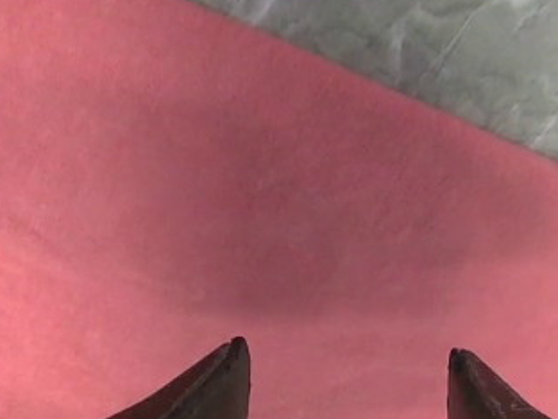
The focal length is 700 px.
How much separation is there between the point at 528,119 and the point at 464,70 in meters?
0.021

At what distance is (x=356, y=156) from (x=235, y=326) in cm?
5.5

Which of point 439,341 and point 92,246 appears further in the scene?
point 439,341

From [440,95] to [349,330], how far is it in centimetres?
6.7

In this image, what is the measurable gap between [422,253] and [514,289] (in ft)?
0.101

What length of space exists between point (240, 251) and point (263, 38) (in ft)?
0.167

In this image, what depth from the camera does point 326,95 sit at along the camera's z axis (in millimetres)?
155

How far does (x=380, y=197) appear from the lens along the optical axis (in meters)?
0.168

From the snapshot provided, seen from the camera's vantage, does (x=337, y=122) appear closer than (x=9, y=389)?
Yes

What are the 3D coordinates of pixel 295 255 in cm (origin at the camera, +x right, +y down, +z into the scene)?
(0.4, 1.1, 17.3)

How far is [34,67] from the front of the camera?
14.7cm

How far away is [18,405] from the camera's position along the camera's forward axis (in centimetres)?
18.7

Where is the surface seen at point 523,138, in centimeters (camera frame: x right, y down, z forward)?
(5.8, -1.7, 16.4)

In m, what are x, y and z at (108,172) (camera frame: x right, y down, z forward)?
(-0.036, -0.008, 0.159)

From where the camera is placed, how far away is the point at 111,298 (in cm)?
17.4

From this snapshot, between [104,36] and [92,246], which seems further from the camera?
[92,246]

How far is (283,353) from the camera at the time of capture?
0.616ft

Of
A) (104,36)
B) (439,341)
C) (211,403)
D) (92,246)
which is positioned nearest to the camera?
(211,403)

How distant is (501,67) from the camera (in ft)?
0.509

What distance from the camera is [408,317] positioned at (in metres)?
0.186

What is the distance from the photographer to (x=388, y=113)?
0.518 feet

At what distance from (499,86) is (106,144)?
0.087 m

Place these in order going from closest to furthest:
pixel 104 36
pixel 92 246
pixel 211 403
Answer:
pixel 211 403
pixel 104 36
pixel 92 246
